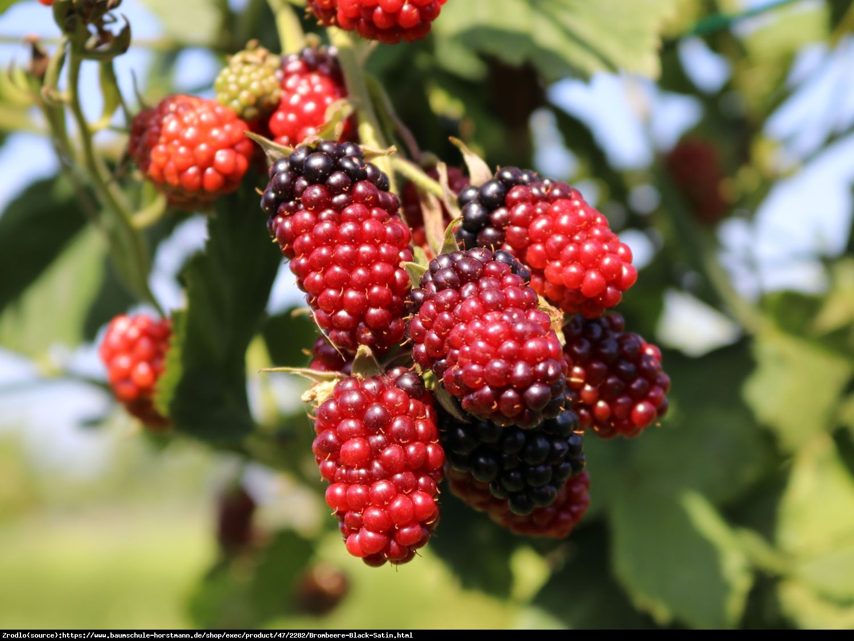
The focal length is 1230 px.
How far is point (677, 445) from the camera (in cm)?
30.3
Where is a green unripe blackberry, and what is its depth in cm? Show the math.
Pixel: (250, 83)
Edges: (240, 117), (262, 47)
Apparent size = √((262 − 240)² + (117 − 47)²) = 73 px
Real size ≈ 1.2 cm
Depth = focal length × real size / apparent size = 1230 × 1.2 / 73 = 20.2 cm
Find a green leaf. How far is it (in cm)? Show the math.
Pixel: (220, 325)
Edges: (197, 436), (247, 188)
Apparent size = √((247 − 197)² + (436 − 188)²) = 253 px
Real size ≈ 4.8 cm
Depth = focal length × real size / apparent size = 1230 × 4.8 / 253 = 23.3 cm
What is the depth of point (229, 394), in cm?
24.9
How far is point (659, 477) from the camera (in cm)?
30.1
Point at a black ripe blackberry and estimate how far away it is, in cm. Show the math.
Pixel: (516, 457)
Edges: (442, 445), (582, 466)
Apparent size = √((582 − 442)² + (466 − 445)²) = 142 px
Real size ≈ 2.0 cm
Depth = focal length × real size / apparent size = 1230 × 2.0 / 142 = 17.3 cm
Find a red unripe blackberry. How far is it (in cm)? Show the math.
Pixel: (341, 242)
Edges: (307, 146), (381, 351)
Apparent size = √((381 − 307)² + (351 − 146)²) = 218 px
Real size ≈ 3.0 cm
Depth = focal length × real size / apparent size = 1230 × 3.0 / 218 = 16.9 cm
